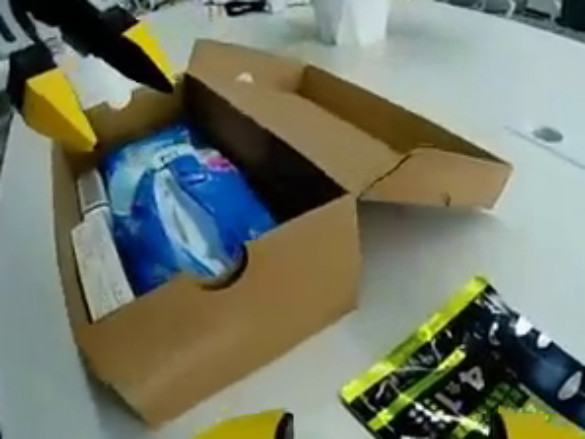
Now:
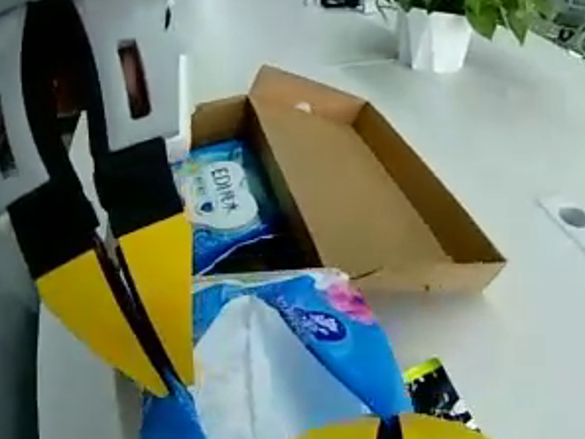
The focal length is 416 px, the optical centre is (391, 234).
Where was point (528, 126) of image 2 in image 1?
[469, 72]
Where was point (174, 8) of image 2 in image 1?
hidden
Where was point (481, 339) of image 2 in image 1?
[510, 254]
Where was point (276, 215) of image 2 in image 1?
[246, 174]
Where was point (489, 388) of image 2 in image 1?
[541, 299]
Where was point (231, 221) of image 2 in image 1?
hidden
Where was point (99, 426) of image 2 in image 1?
out of view
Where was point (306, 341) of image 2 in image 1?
moved
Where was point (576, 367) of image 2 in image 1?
out of view
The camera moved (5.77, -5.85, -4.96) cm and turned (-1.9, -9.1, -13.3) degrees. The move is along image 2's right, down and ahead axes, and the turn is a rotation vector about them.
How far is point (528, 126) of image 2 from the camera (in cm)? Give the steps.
In image 1: (469, 72)
Lens distortion: too large to triangulate
Estimated depth ≈ 63.4 cm
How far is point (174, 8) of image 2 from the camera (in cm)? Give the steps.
In image 1: hidden, so can't triangulate
Estimated depth ≈ 112.3 cm
